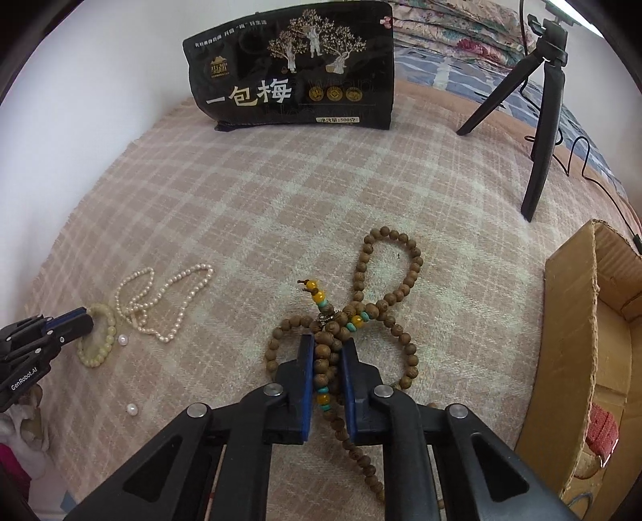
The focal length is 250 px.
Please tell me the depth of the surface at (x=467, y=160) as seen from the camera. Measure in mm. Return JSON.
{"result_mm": 196}
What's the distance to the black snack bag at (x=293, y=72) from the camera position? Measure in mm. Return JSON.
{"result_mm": 186}
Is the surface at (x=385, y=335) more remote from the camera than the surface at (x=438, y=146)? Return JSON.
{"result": false}
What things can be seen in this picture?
snack bag, tripod, beads, bracelet, open box, grippers, folded fabric
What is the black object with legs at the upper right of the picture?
a small tripod
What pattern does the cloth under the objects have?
It has a pale plaid pattern of crossing light lines on a pinkish-beige background.
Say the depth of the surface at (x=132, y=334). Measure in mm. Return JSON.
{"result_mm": 144}
